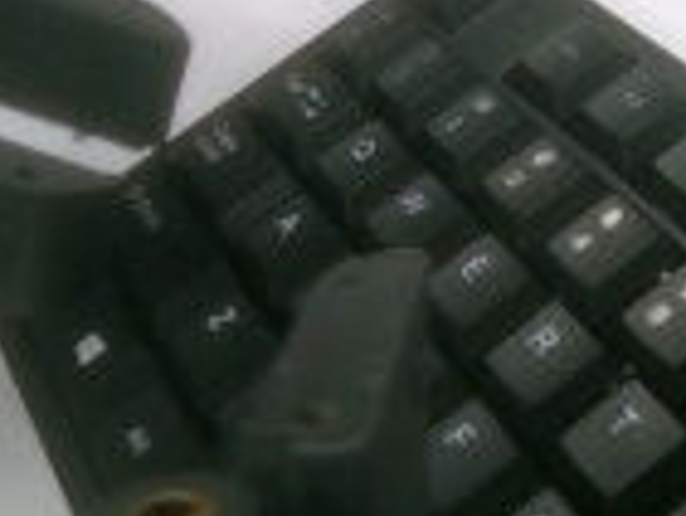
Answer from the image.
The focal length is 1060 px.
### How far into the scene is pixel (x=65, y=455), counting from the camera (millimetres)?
185

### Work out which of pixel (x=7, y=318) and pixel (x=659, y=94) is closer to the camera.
pixel (x=659, y=94)

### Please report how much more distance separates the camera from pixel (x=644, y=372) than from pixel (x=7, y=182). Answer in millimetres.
21

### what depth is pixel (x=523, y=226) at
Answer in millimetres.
169

